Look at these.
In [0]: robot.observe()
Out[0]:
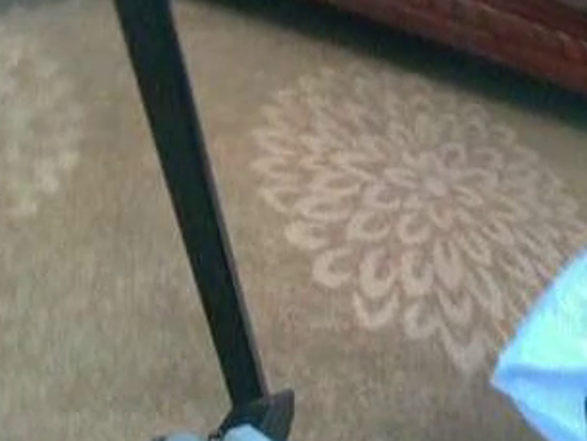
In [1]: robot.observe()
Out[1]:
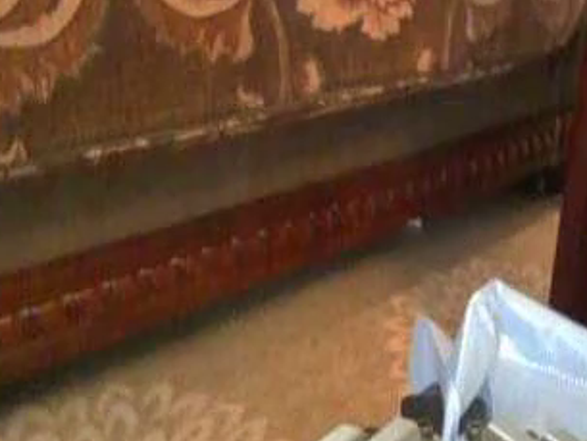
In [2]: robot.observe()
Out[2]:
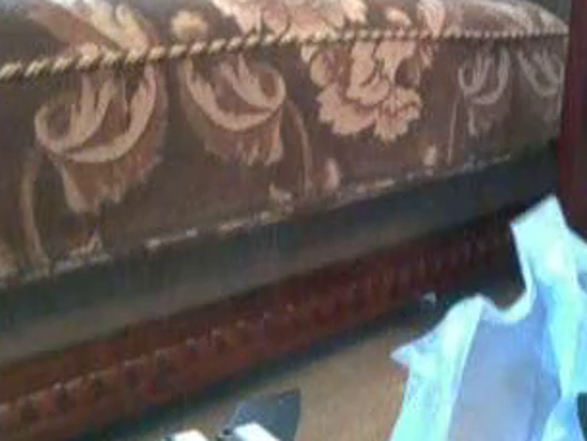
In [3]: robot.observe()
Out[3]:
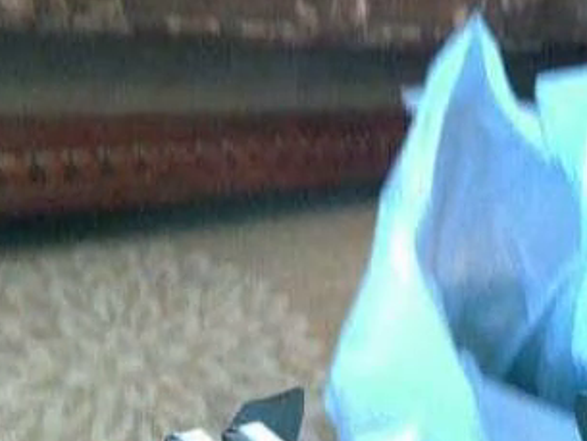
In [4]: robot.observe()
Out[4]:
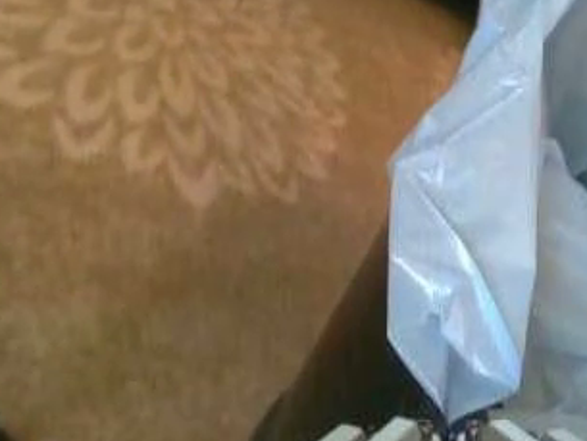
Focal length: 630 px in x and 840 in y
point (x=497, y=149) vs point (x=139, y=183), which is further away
Point (x=139, y=183).
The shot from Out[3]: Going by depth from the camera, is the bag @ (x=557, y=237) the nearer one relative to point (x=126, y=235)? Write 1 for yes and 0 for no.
1
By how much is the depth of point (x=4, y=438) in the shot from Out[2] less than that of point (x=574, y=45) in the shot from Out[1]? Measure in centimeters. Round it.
35 centimeters.
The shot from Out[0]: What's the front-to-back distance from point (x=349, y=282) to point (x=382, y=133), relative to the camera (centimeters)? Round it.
17 centimeters.
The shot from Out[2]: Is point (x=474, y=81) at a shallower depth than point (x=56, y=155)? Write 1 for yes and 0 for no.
0
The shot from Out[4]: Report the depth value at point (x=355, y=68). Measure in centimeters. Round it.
81 centimeters.
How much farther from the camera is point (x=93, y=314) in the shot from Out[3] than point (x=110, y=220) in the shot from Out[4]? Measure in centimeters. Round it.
28 centimeters.
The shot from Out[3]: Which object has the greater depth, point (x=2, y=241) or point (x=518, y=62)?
Point (x=518, y=62).
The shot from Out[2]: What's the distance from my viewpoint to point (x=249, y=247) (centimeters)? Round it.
90 centimeters.
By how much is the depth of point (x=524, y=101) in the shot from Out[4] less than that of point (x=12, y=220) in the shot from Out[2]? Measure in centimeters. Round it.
48 centimeters.
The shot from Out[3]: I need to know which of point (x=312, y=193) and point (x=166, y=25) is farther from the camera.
Point (x=312, y=193).
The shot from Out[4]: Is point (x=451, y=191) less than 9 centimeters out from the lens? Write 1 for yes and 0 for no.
0
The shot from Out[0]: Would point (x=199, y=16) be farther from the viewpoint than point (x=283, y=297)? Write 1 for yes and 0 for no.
1
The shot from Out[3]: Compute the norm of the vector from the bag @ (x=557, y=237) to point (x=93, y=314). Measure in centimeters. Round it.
60 centimeters.
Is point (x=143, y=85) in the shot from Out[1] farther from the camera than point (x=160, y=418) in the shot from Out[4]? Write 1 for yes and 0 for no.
1
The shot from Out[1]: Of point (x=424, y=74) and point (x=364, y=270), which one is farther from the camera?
Point (x=364, y=270).
